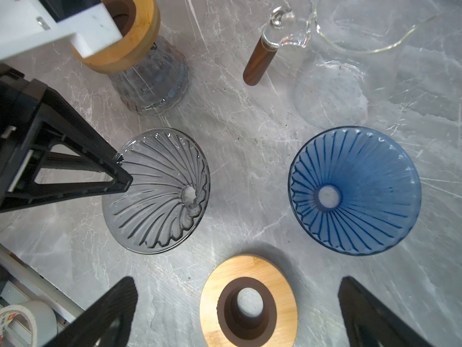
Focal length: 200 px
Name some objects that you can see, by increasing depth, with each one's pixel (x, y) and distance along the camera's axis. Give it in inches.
tape roll: [138, 21]; 7.8 in
glass pitcher: [349, 65]; 10.3 in

